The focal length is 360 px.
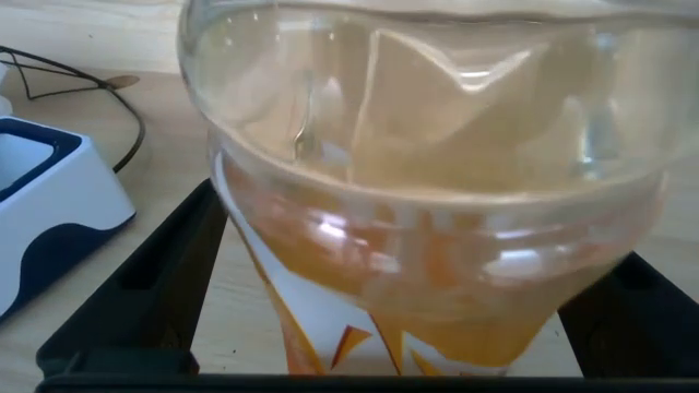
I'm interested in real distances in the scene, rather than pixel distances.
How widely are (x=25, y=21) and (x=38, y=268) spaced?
467 mm

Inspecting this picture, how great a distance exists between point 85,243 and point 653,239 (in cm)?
37.3

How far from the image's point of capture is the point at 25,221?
0.642ft

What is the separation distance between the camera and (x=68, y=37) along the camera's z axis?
1.592 ft

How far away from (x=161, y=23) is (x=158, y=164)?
0.229 meters

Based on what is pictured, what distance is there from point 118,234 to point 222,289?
102 mm

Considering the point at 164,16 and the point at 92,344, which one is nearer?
the point at 92,344

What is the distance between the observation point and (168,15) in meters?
0.433

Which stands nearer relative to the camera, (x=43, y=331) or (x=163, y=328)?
(x=163, y=328)

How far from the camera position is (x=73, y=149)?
8.56 inches

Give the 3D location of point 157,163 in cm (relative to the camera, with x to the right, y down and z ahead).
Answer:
(-17.2, -3.3, 32.5)

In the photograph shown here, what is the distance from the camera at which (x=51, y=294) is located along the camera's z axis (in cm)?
21.6

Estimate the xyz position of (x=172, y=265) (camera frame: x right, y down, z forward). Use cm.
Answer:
(-4.0, 1.5, 8.3)

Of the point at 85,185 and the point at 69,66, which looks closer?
the point at 85,185

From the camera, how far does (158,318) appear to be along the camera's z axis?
0.074 m

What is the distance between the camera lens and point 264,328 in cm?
19.6

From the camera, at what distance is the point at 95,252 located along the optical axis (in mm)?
241
